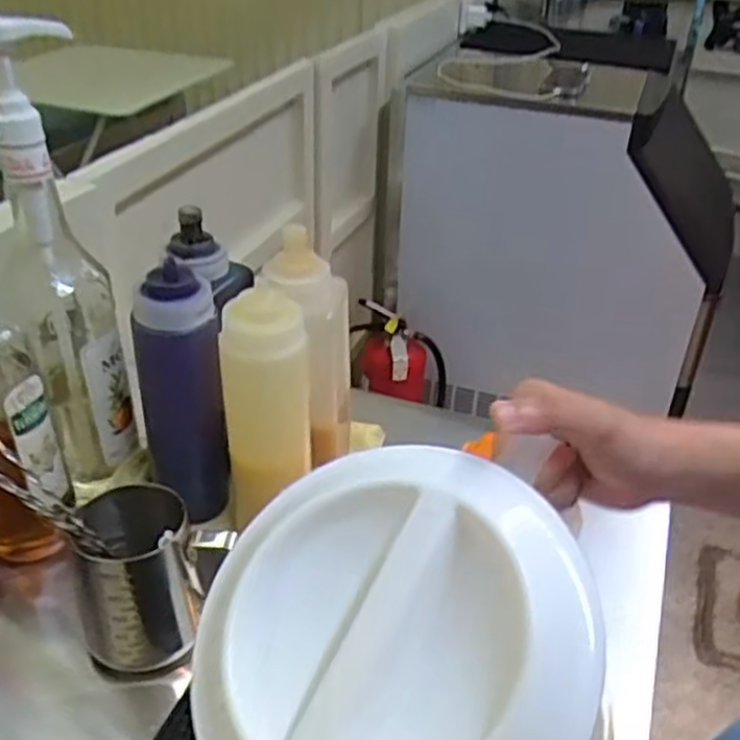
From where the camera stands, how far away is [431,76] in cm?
141.7

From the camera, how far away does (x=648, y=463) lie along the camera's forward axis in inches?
13.57

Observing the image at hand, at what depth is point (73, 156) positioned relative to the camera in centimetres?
270.2

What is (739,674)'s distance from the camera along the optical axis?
1.437 m

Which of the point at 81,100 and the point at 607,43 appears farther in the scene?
the point at 81,100

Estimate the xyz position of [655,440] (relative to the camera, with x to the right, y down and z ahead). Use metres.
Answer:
(0.128, 0.032, 0.345)

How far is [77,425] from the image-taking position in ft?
2.227

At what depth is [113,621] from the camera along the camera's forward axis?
0.542 meters

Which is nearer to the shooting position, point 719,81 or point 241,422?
point 241,422

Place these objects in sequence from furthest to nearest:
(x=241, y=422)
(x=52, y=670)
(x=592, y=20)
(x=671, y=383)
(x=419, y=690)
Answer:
(x=671, y=383) → (x=592, y=20) → (x=52, y=670) → (x=241, y=422) → (x=419, y=690)

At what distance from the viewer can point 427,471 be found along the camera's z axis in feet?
1.049

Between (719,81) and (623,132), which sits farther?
(719,81)

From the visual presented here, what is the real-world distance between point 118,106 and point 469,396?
1.353 meters

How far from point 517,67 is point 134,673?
132.6cm

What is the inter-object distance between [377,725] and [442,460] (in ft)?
0.350

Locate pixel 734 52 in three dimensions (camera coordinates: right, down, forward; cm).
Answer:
(103.5, -90.1, 220.8)

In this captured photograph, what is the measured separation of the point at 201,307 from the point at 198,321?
11mm

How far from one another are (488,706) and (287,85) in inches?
41.20

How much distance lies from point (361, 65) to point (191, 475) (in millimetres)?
977

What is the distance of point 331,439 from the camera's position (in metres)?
0.693

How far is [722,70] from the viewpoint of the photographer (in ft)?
7.291

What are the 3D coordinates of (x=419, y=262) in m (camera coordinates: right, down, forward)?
(0.121, -0.263, 1.916)

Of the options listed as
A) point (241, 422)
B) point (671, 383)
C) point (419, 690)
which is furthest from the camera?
point (671, 383)
